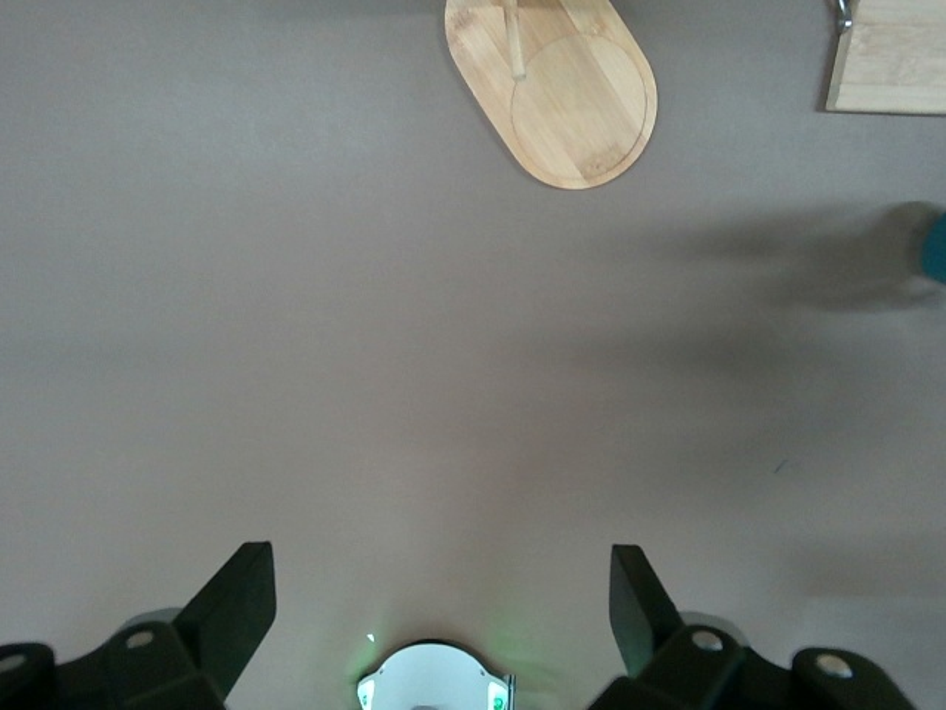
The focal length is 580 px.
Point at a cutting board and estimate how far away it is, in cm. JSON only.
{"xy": [556, 73], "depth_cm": 49.6}
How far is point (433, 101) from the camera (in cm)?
51.3
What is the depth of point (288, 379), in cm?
59.9
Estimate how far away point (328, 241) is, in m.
0.55
